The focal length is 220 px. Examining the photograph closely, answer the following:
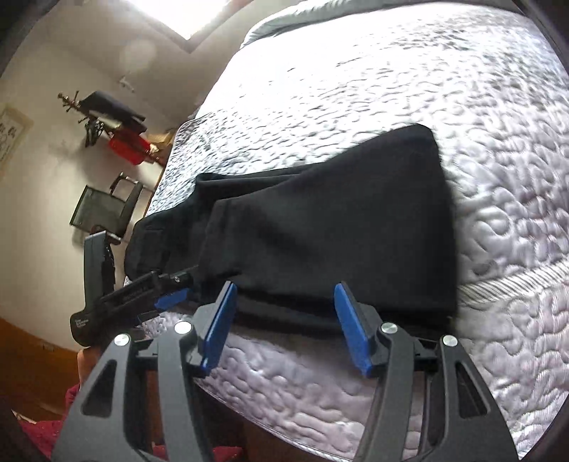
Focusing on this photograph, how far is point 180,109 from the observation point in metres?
2.067

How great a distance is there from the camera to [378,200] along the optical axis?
158 millimetres

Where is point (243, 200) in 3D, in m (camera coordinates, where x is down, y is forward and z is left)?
(-0.036, 0.244, 0.049)

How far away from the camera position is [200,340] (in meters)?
0.073

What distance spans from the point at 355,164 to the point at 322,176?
32 millimetres

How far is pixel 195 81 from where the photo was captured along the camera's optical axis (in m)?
1.760

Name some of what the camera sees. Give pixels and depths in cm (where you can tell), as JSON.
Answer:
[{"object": "coat rack", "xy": [107, 121]}, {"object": "chair", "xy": [103, 205], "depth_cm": 150.7}, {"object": "pants", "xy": [327, 227], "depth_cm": 17.8}]

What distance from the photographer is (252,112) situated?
44.7 centimetres

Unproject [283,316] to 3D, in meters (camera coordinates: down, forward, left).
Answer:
(0.074, 0.183, 0.002)

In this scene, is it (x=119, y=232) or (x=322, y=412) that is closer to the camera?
(x=322, y=412)

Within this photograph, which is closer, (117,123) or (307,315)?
(307,315)

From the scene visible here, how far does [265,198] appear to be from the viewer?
0.738 feet

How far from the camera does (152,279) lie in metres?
0.165

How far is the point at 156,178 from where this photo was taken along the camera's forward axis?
2072 mm

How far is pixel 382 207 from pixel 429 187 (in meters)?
0.041

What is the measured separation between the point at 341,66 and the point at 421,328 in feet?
1.439

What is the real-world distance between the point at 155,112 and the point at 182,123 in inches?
16.07

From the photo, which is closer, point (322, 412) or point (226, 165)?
point (322, 412)
